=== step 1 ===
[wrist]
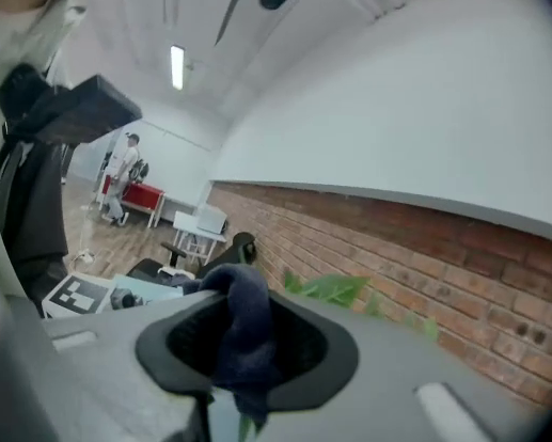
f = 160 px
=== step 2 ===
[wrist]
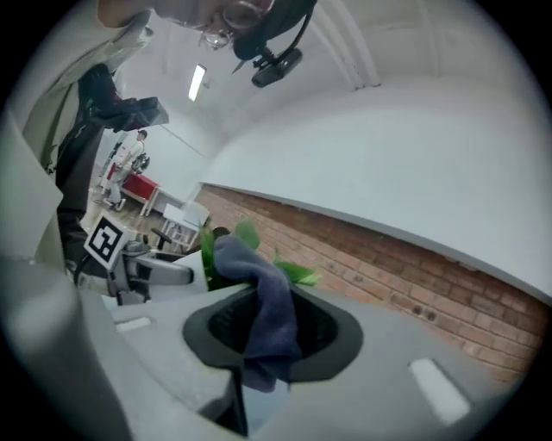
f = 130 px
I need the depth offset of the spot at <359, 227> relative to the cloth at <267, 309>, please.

Relative to the cloth at <267, 309>, the spot at <359, 227> is further back by 479 mm.

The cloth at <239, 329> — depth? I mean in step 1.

The cloth at <239, 329> has a depth from the camera of 86 mm.

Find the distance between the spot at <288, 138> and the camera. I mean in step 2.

The spot at <288, 138> appears at a camera distance of 983 mm.

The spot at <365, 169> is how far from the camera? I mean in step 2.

The distance from the camera to the spot at <365, 169> comes out to 502 mm.

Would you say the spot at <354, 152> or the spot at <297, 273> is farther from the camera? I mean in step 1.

Between the spot at <354, 152> and the spot at <297, 273>, the greater distance from the camera belongs to the spot at <297, 273>.

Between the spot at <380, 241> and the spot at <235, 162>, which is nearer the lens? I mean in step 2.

Between the spot at <235, 162> and the spot at <380, 241>, the one that comes first in depth is the spot at <380, 241>.

